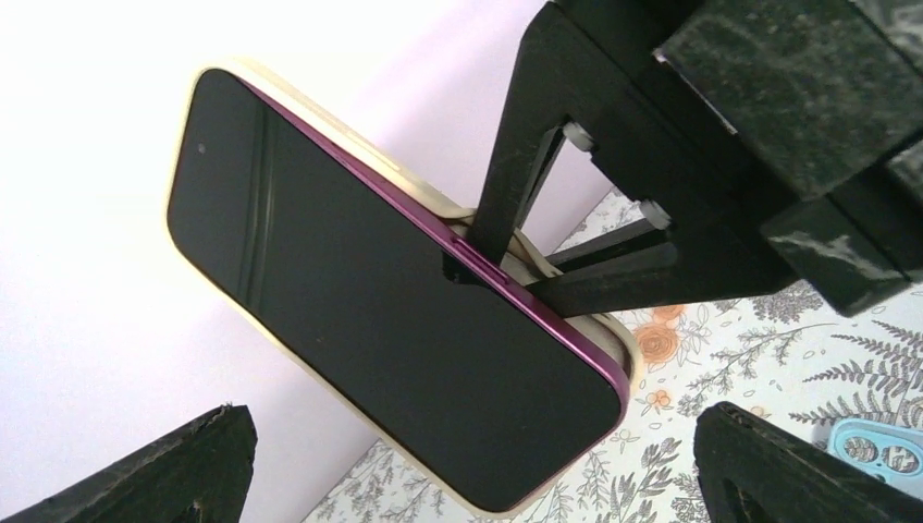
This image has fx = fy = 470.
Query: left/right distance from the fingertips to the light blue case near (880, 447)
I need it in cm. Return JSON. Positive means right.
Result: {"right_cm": 25.3}
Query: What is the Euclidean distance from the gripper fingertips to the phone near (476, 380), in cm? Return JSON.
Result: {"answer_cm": 3.2}
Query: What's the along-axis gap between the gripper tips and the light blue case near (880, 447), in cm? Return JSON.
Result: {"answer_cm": 14.4}
